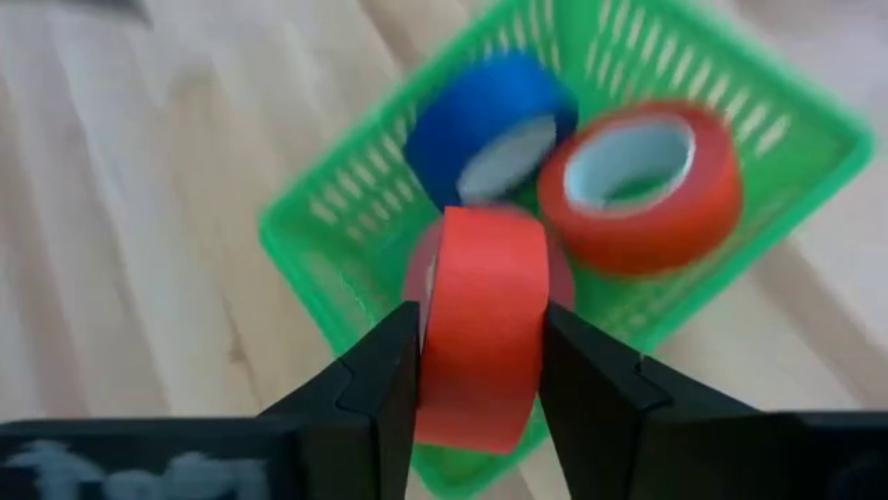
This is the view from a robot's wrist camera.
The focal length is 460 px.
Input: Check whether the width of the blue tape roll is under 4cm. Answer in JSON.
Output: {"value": false}
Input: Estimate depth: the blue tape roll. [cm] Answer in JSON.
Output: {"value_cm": 14.7}
